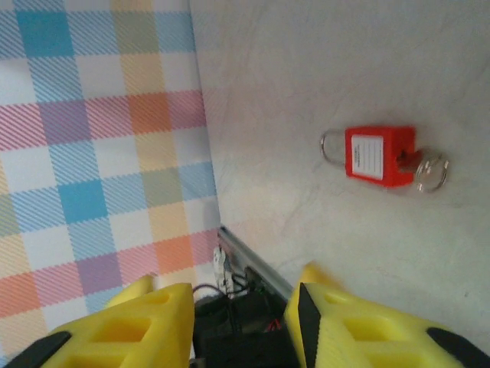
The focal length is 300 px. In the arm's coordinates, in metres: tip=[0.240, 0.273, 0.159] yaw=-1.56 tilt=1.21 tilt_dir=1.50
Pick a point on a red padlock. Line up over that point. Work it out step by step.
Red padlock: pixel (379, 156)
Spot straight below the gripper: right of the image
Offset right in the image ≈ -0.079 m
Offset up in the image ≈ 0.009 m
Image right, in the arm's axes = (cos(yaw), sin(yaw)) = (cos(-1.56), sin(-1.56)) = (0.011, -1.000)
Image up, in the arm's axes = (-sin(yaw), cos(yaw)) = (1.000, 0.011)
Move = offset right · image right + offset up · image up = -0.079 · (0.011, -1.000) + 0.009 · (1.000, 0.011) = (0.008, 0.079) m
New position = tip + move = (0.240, 0.273) + (0.008, 0.079) = (0.248, 0.352) m
Length of the move = √(0.008² + 0.079²) = 0.079 m
Already lined up (within 0.02 m)? 0.079 ≥ 0.02, so no
